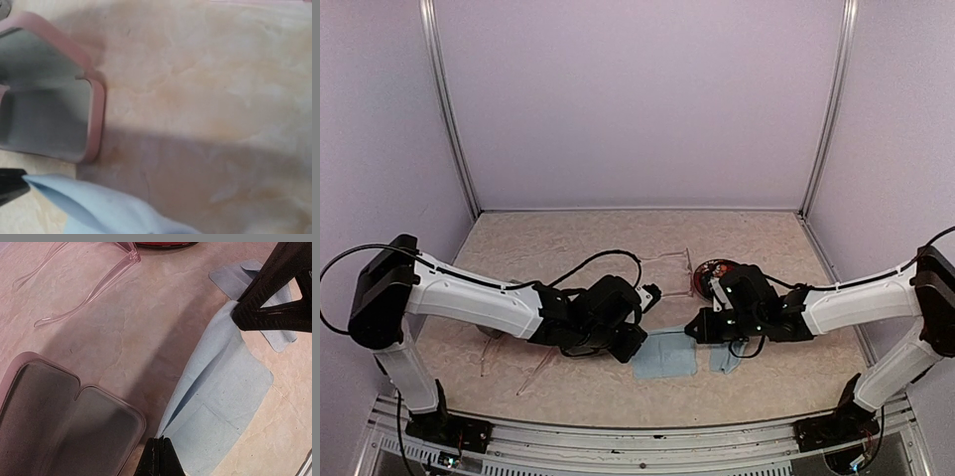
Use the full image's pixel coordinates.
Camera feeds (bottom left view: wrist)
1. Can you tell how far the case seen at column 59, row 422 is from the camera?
14 centimeters
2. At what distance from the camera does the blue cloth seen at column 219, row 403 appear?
15 centimeters
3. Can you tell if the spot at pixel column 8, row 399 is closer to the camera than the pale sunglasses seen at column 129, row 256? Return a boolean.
true
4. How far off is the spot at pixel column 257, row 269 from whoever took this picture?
18 centimeters
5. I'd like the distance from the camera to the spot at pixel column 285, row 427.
14 centimeters
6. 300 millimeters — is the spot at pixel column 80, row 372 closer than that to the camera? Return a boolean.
true
